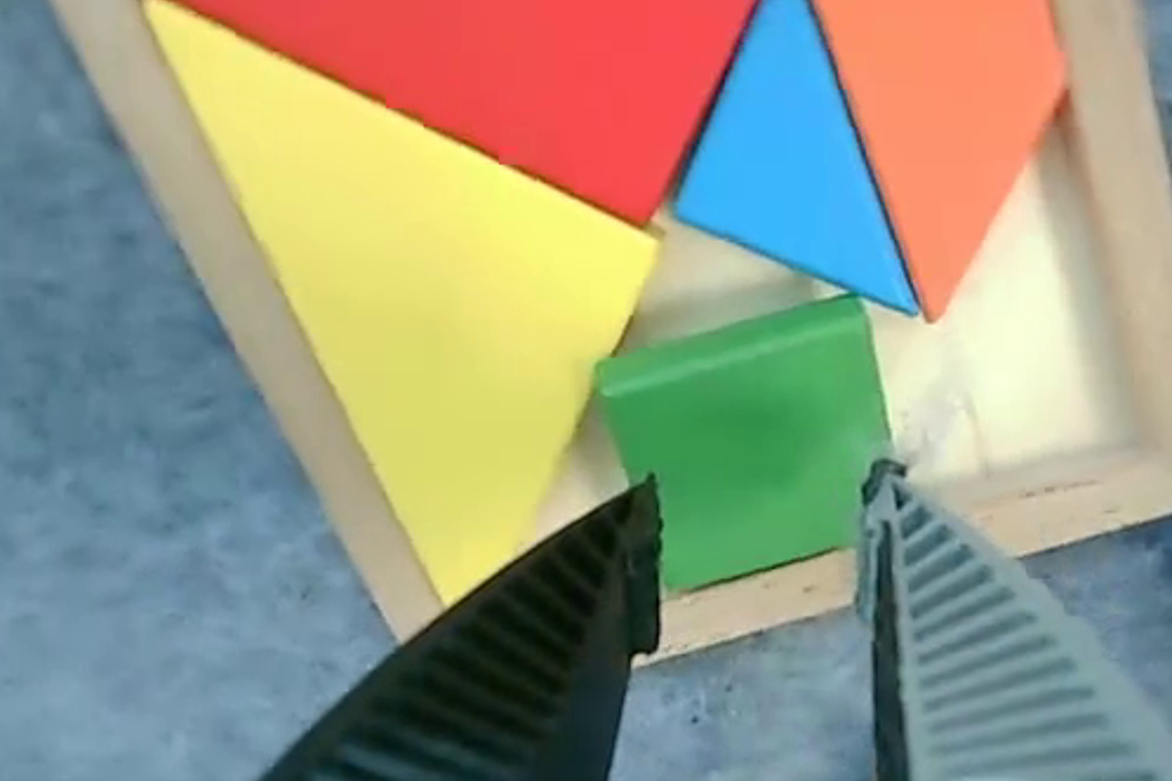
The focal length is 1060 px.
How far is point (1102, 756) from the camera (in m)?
0.081
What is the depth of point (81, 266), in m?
0.145
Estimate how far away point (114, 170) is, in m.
0.140
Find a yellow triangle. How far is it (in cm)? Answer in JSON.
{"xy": [460, 295], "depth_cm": 13.4}
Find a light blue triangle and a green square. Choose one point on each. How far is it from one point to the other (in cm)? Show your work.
Light blue triangle: pixel (780, 182), depth ≈ 12.8 cm
Green square: pixel (754, 417), depth ≈ 13.4 cm
Gap across the image ≈ 2.9 cm
Depth gap = 13.4 - 12.8 = 0.6 cm
Total distance = √(gap across the image² + depth gap²) = √(2.9² + 0.6²) = 3.0 cm
